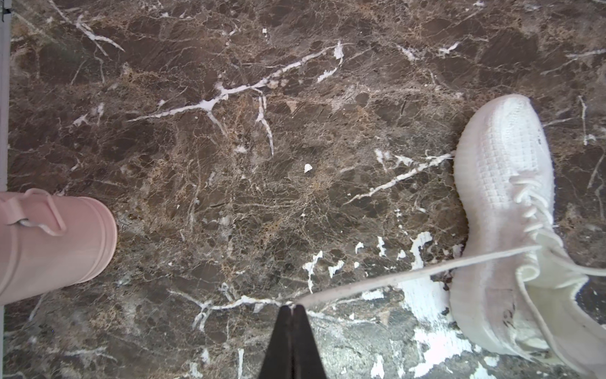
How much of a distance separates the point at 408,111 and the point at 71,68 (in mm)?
428

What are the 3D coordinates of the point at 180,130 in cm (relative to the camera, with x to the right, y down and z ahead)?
(-15.0, -6.8, 27.5)

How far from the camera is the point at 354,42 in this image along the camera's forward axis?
0.953ft

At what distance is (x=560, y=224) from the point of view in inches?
10.77

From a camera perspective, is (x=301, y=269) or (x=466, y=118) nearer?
(x=301, y=269)

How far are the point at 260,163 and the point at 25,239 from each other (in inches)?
8.09

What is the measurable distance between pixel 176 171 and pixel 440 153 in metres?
0.311

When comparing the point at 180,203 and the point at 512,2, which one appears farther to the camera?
the point at 512,2

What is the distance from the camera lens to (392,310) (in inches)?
10.22

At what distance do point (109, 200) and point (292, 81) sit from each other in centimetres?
25.8

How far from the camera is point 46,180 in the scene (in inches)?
10.41

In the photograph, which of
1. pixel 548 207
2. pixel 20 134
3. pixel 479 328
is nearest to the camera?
pixel 479 328

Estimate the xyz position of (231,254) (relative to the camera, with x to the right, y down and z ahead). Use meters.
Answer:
(-0.082, 0.069, 0.261)

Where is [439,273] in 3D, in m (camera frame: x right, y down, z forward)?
(0.149, 0.086, 0.265)

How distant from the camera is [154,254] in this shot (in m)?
0.259

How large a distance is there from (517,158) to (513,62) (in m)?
0.123

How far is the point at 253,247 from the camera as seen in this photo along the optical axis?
263mm

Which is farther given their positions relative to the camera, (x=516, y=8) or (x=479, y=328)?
(x=516, y=8)

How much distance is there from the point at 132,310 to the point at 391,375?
0.959ft

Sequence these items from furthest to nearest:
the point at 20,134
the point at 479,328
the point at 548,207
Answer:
the point at 20,134, the point at 548,207, the point at 479,328

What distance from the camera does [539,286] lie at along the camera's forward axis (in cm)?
21.5

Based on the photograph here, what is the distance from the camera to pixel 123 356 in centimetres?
24.8

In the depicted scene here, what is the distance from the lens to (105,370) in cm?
24.6
